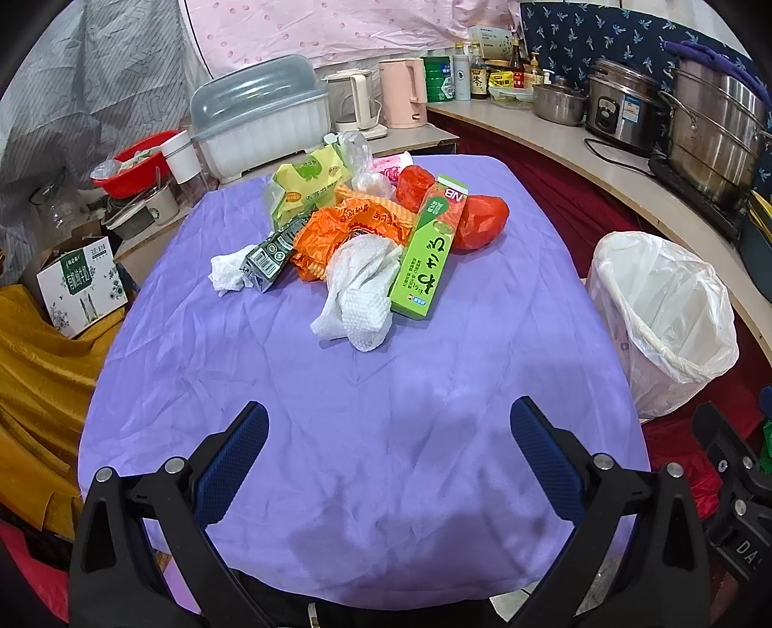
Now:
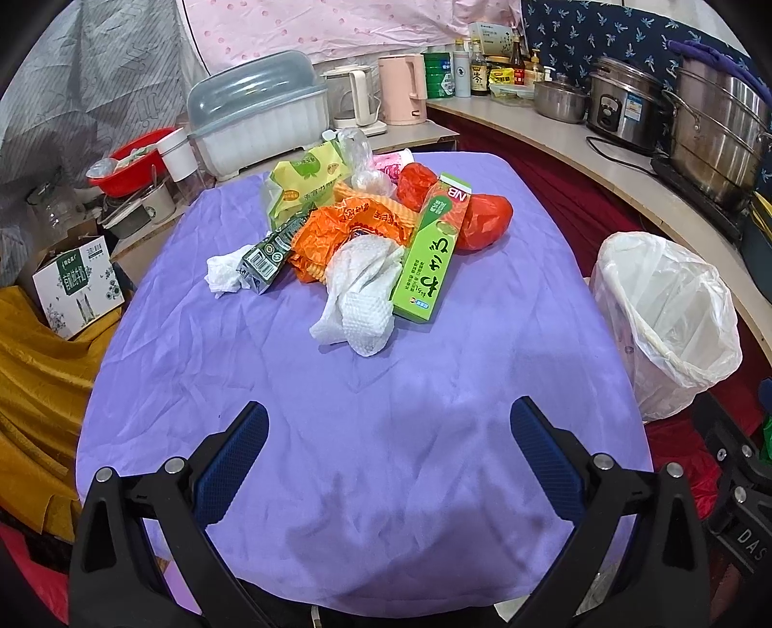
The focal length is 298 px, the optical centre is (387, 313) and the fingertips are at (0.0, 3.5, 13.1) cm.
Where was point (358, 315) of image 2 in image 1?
[357, 311]
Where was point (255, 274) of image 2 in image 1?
[258, 273]
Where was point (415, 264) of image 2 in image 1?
[412, 263]
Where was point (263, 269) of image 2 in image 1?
[266, 268]
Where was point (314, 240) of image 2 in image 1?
[316, 239]
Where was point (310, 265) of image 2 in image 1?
[312, 264]
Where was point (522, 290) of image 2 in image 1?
[519, 289]
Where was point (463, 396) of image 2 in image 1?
[459, 389]
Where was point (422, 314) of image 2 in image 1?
[420, 310]
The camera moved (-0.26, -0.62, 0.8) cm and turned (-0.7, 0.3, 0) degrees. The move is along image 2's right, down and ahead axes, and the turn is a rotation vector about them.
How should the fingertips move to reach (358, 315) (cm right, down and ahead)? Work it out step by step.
Same point in image 1: (357, 311)
Lens distortion: small
Corrected for the turn = (357, 311) rotated by (0.7, -0.3, 0) degrees = (355, 307)
Parallax in y = 307 − 315 = -8 px, too small to triangulate
Depth ≈ 24.7 cm
Right of the camera = (x − centre x) × depth ÷ focal length = (358 − 387) × 24.7 ÷ 298 = -2.4 cm
Down from the camera = (y − centre y) × depth ÷ focal length = (315 − 313) × 24.7 ÷ 298 = 0.2 cm
From the fingertips = (right, down, depth) − fingertips = (-2.4, 0.2, 24.7) − (0.0, 3.5, 13.1) = (-2.4, -3.3, 11.6) cm
Between the fingers? no
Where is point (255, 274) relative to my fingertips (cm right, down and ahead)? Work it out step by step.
Same point in image 1: (258, 273)
Lens distortion: small
Corrected for the turn = (258, 273) rotated by (0.7, -0.3, 0) degrees = (256, 269)
Parallax in y = 269 − 274 = -5 px, too small to triangulate
Depth ≈ 30.0 cm
Right of the camera ≈ -14.3 cm
Down from the camera ≈ -4.3 cm
From the fingertips = (right, down, depth) − fingertips = (-14.3, -4.3, 30.0) − (0.0, 3.5, 13.1) = (-14.3, -7.8, 16.9) cm
Between the fingers? no
